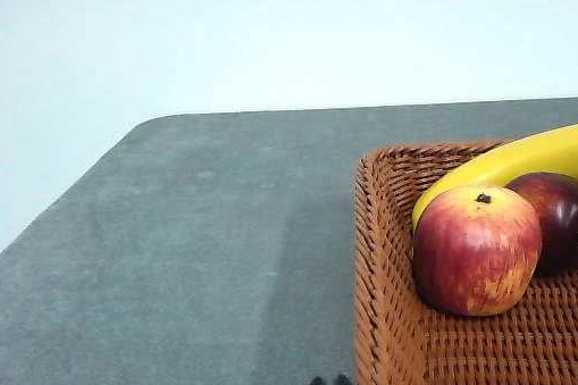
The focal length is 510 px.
**Is the red-and-yellow apple at pixel <477, 237> wider than 1.3 inches across?
A: No
B: Yes**
B

**Toward which side of the image, left or right, must the red-and-yellow apple at pixel <477, 237> move to be horizontally centred?
A: left
B: right**
A

